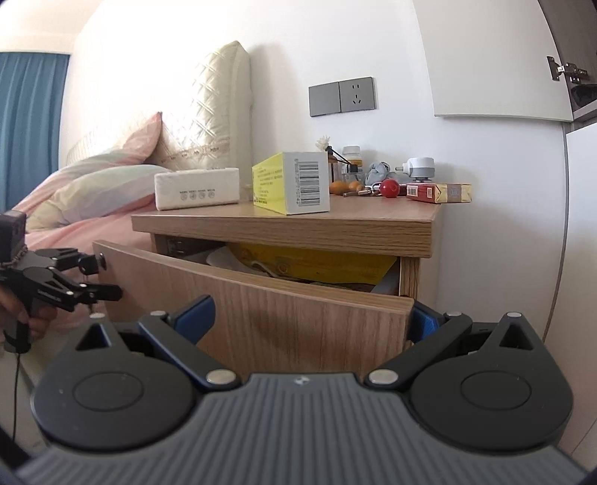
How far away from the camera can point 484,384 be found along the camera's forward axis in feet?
0.152

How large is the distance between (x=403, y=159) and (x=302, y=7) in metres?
0.556

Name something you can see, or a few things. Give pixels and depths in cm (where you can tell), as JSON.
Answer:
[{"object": "carton", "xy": [438, 193], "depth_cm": 27.9}, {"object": "yellow packet", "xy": [321, 263]}, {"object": "red ball", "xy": [390, 187], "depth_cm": 40.7}]

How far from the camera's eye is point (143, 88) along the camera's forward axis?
1023 millimetres

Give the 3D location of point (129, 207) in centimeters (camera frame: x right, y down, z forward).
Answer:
(-37.0, -5.0, 50.8)

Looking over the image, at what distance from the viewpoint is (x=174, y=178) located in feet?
1.284

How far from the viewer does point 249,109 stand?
75.5 centimetres

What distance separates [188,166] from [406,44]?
2.188 feet

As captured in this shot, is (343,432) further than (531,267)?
No

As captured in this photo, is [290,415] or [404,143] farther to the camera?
[404,143]

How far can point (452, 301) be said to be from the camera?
595mm

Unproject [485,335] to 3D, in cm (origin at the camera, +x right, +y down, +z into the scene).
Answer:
(6.4, 3.7, 7.6)

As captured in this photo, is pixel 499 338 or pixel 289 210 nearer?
pixel 499 338

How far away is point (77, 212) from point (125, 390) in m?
0.585

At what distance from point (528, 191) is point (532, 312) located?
29.5 centimetres

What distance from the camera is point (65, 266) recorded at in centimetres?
26.9

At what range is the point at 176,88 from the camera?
741 millimetres

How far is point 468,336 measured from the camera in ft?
0.253
